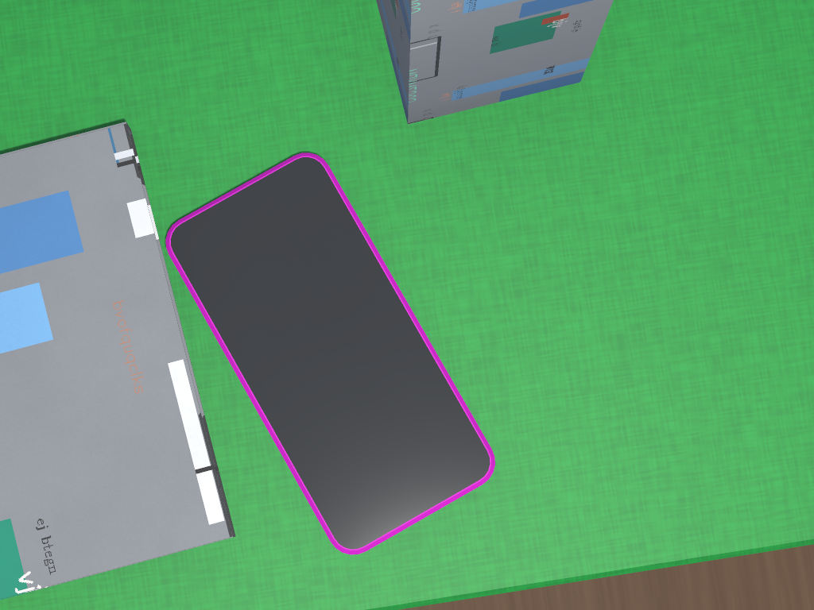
- depth of the phone located at (330, 353) (cm): 74.4
- depth of the surface at (473, 63) (cm): 68.8
- depth of the surface at (699, 83) (cm): 76.5
- depth of the surface at (167, 412) (cm): 73.3
